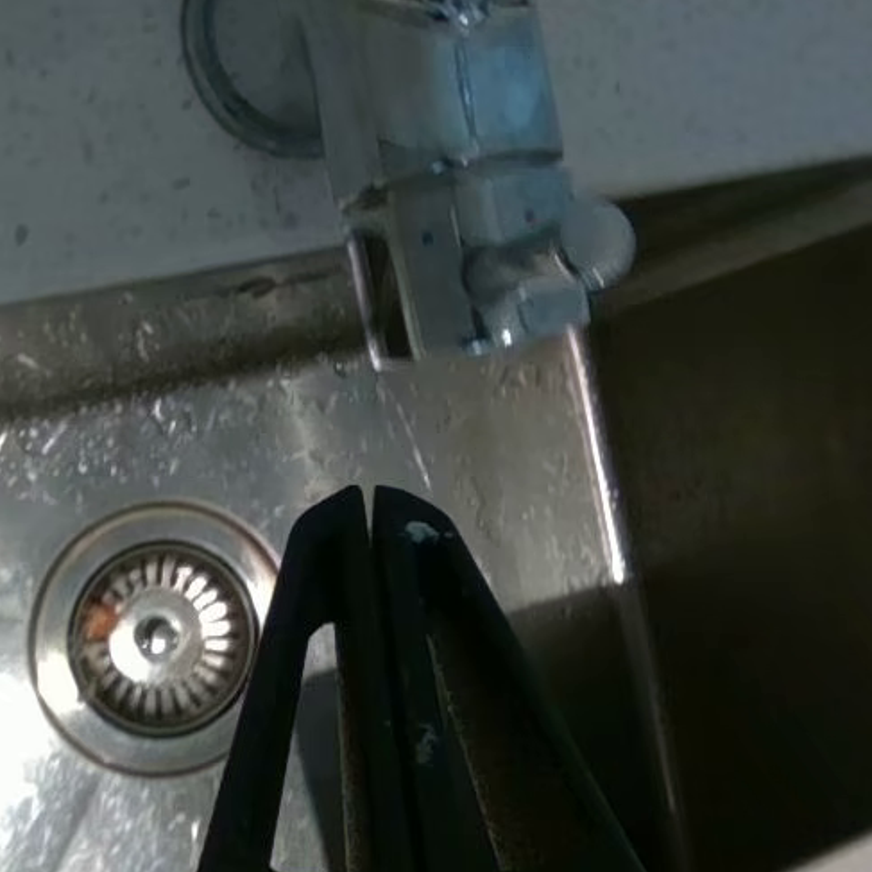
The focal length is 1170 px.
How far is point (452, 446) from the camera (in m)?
0.526
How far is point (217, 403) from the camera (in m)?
0.477
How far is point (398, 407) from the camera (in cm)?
51.3
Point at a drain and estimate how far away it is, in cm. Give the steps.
Position in the image: (160, 581)
Edge pixels: (109, 764), (178, 505)
Size in the image = √((178 - 109)² + (764 - 505)²) = 268 px
Actual size ≈ 10.8 cm
Depth = focal length · actual size / size in the image = 1170 · 10.8 / 268 = 47.1 cm
